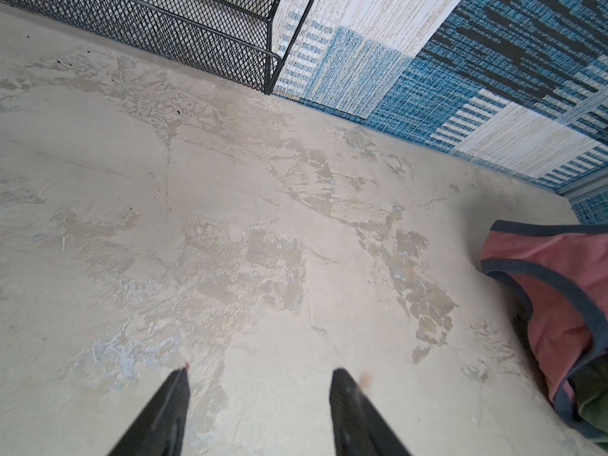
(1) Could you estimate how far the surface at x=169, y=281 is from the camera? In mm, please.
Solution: around 252 millimetres
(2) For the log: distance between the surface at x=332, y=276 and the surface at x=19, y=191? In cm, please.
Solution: around 32.7 centimetres
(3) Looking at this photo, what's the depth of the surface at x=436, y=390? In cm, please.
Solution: around 35.0 centimetres
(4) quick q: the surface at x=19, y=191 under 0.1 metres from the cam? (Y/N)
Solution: N
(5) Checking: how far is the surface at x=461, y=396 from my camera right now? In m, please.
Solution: around 0.364 metres
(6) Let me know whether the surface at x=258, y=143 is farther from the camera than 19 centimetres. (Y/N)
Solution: Y
